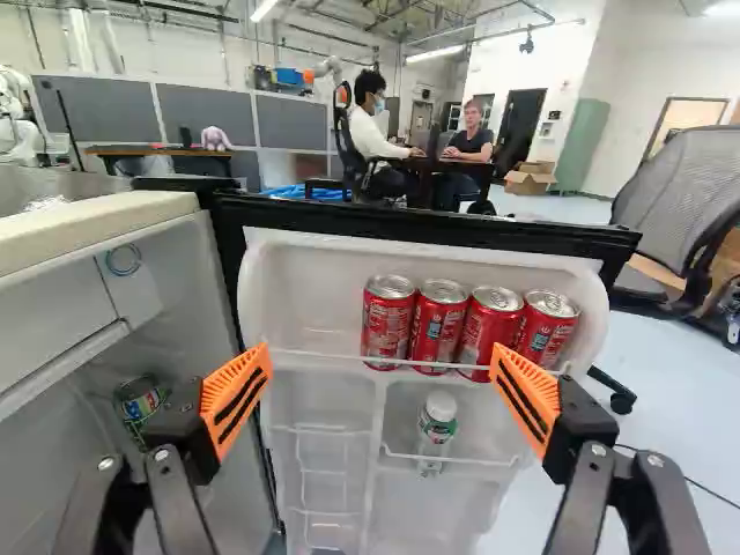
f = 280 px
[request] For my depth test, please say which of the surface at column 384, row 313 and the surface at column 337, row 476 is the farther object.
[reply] The surface at column 337, row 476
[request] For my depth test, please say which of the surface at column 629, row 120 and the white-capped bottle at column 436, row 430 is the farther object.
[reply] The surface at column 629, row 120
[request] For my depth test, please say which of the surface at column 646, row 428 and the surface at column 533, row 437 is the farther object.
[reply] The surface at column 646, row 428
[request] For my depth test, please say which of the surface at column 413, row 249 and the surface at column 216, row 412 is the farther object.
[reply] The surface at column 413, row 249
